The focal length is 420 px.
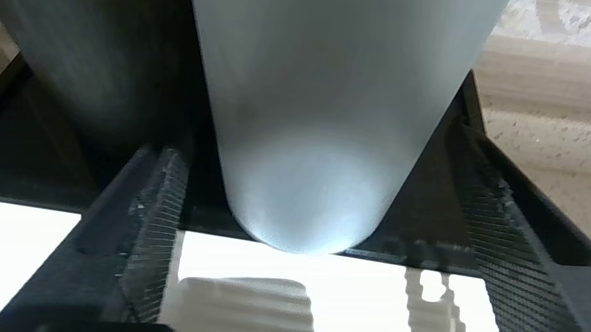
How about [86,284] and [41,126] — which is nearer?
[86,284]

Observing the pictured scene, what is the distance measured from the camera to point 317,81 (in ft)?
0.251

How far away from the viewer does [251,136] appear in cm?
9.9

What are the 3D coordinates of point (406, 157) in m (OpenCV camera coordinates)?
(0.028, -0.002, 0.106)

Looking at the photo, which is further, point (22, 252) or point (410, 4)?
point (22, 252)

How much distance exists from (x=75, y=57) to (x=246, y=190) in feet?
0.206

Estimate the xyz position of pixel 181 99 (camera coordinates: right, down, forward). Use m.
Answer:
(-0.040, -0.024, 0.146)

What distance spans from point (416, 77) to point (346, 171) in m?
0.031

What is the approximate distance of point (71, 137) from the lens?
16.1 centimetres

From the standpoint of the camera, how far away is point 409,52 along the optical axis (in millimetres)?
71

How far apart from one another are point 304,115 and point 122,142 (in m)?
0.093

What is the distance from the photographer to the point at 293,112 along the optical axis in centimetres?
8.5

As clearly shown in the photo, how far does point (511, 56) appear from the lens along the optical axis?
0.207 m

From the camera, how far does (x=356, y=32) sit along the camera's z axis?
2.63 inches

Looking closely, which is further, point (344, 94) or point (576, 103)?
point (576, 103)

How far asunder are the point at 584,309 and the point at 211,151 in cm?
12.5

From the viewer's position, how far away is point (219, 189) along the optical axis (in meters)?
0.152

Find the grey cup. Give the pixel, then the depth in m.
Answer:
[338,77], 0.075 m
